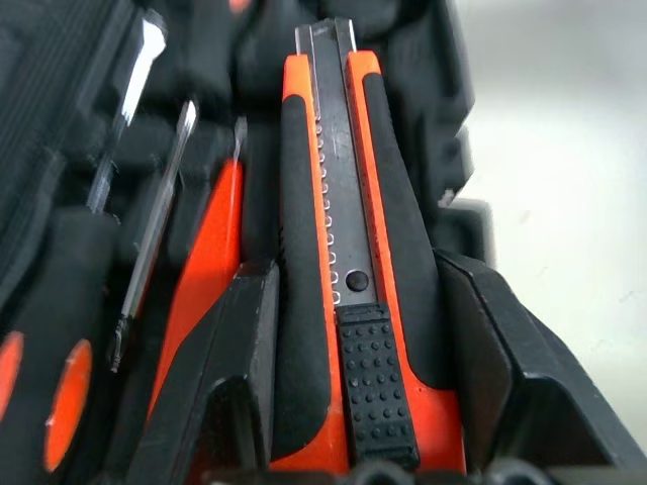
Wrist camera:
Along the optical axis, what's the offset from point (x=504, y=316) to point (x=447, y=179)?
35 mm.
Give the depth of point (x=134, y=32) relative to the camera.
138 mm.
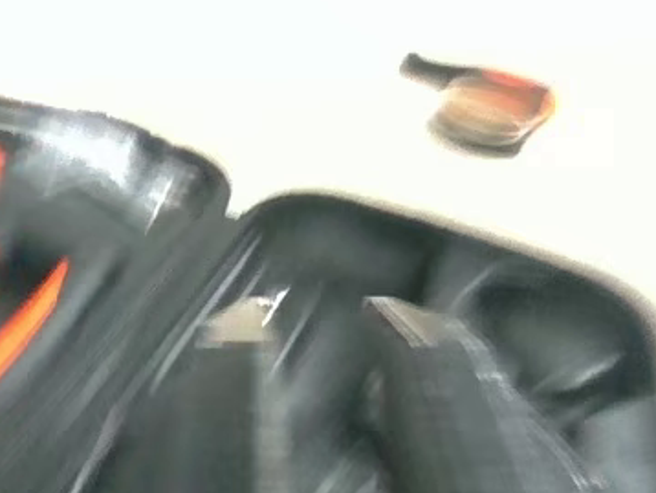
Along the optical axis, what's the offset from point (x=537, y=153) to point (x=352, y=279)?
-125 mm.
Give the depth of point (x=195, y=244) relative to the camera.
206 mm.
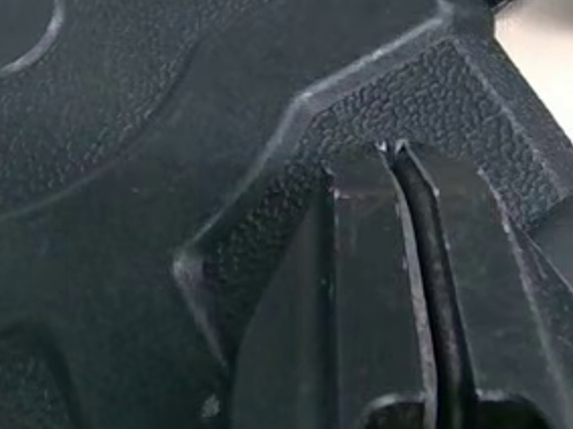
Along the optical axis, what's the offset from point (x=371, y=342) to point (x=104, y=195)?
42 mm.
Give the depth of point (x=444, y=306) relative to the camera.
67 mm.
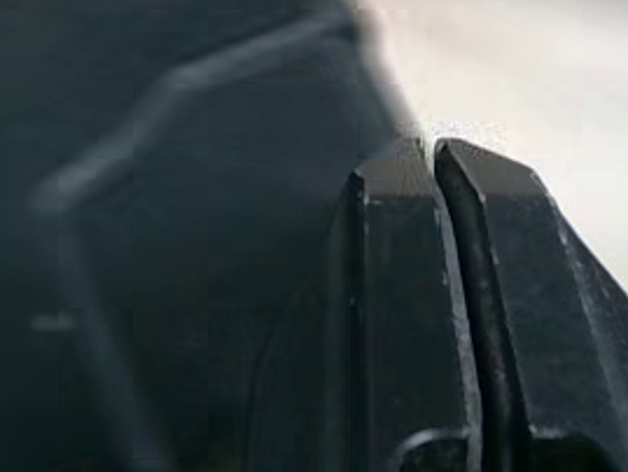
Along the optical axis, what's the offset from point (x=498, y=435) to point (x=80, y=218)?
32 mm.
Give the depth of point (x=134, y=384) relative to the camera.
87 mm.
